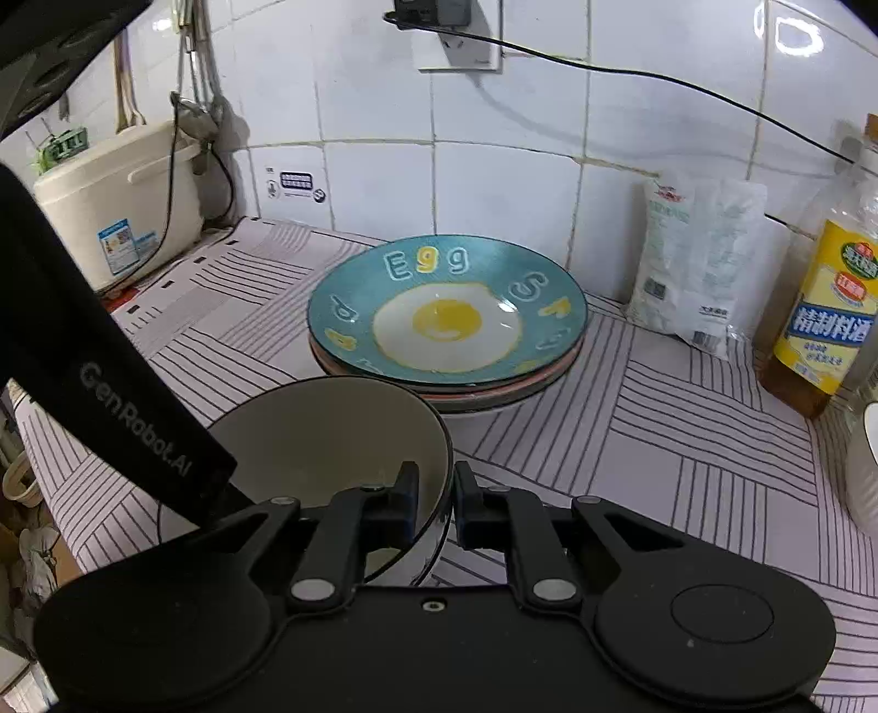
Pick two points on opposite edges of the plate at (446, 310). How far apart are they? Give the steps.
Real size ≈ 18.8 cm
Edge pixels: (308, 309), (587, 309)
Size in pixels = 587 − 308 = 279 px
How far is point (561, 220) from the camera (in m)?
0.34
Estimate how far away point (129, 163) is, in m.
0.34
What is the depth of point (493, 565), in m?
0.18
